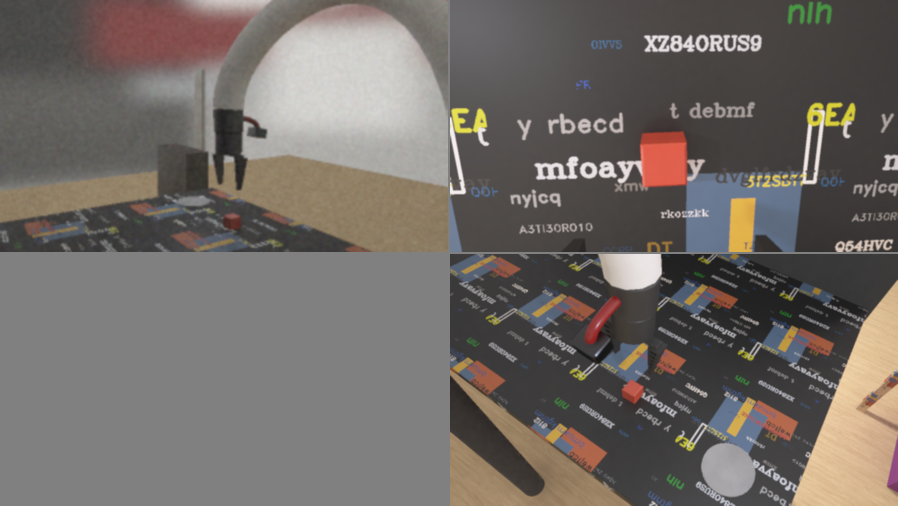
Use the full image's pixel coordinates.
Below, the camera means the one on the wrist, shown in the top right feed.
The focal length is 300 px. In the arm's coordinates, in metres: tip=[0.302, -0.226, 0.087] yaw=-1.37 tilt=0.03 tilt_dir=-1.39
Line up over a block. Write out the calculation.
Block: pixel (663, 159)
Where the gripper would land: (665, 178)
Error right in the picture ≈ 0.000 m
Error up in the picture ≈ 0.013 m
Picture right, in the arm's axes = (cos(yaw), sin(yaw)) = (cos(-1.37), sin(-1.37)) = (0.199, -0.980)
Picture up, in the arm's axes = (-sin(yaw), cos(yaw)) = (0.980, 0.199)
Move = error right × picture right + error up × picture up = 0.000 × (0.199, -0.980) + 0.013 × (0.980, 0.199) = (0.013, 0.003) m
New position = tip + move = (0.302, -0.226) + (0.013, 0.003) = (0.315, -0.223) m
Length of the move = √(0.013² + 0.003²) = 0.013 m
Lined up already (within 0.02 m)? 0.013 < 0.02, so yes
